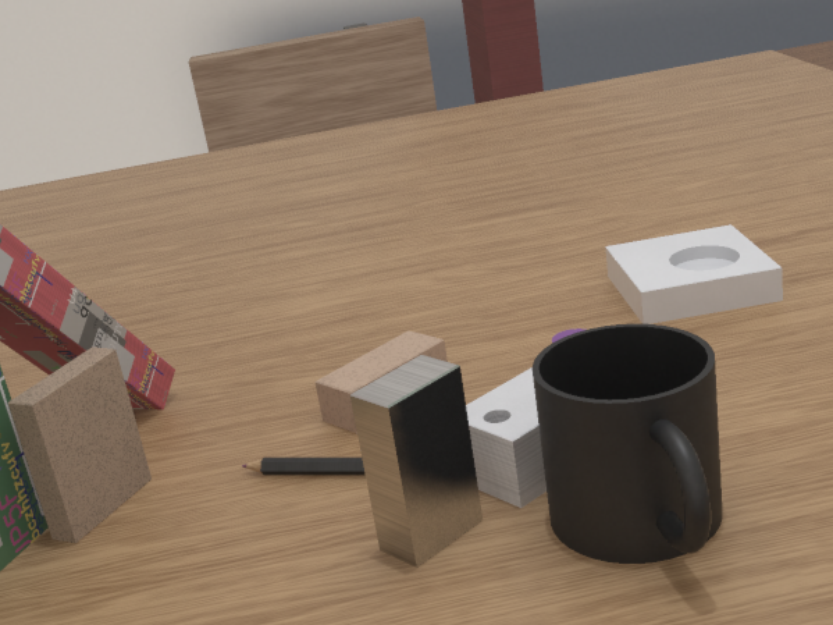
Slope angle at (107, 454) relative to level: 90 degrees
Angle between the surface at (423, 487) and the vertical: 0 degrees
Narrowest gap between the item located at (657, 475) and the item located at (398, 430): 3.1 centimeters
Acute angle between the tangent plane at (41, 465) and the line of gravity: 0 degrees
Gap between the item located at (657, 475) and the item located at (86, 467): 22.4 centimeters
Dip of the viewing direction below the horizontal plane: 22 degrees
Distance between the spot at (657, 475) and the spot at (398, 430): 10.9 centimeters
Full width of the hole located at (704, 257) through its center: 4.4 centimeters
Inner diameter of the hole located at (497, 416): 1.3 centimeters
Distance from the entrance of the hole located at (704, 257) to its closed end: 0.9 centimeters
